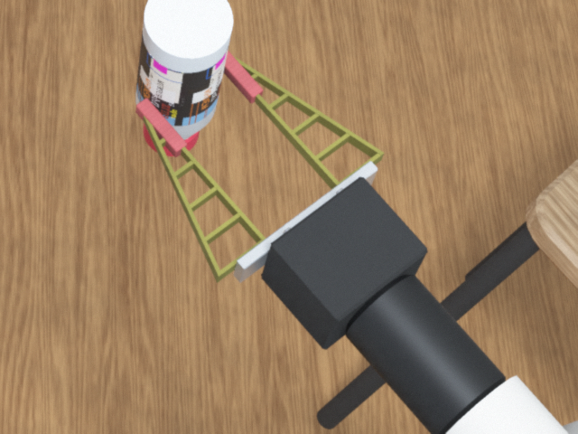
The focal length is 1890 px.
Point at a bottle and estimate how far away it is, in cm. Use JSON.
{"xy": [183, 62], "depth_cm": 89.5}
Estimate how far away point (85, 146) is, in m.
2.345
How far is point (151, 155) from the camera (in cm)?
239.5
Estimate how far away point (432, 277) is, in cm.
254.6
